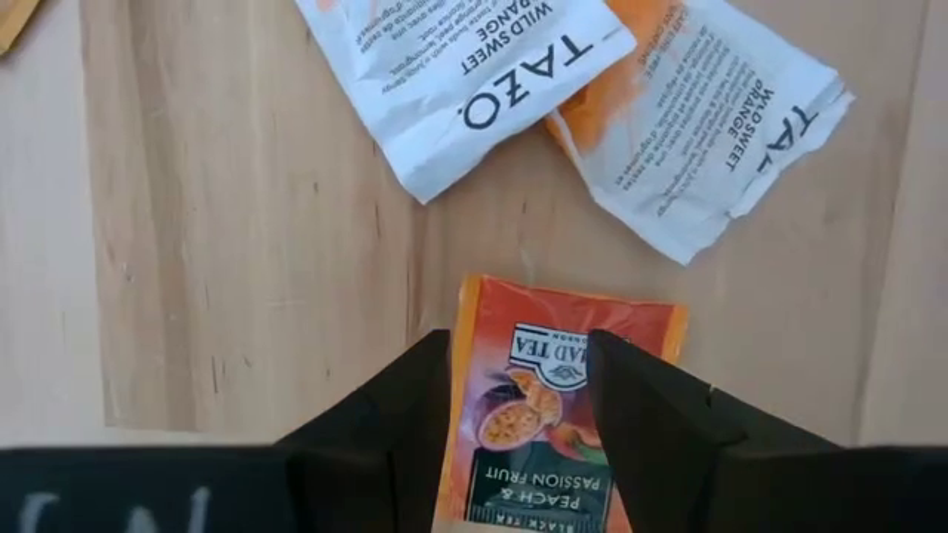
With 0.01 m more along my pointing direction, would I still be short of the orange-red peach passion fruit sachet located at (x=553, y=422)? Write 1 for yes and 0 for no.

1

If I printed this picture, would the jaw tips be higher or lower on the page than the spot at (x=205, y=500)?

higher

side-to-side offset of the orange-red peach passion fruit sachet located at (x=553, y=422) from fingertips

0.012 m to the right

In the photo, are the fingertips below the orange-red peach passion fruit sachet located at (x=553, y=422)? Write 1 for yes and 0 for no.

0

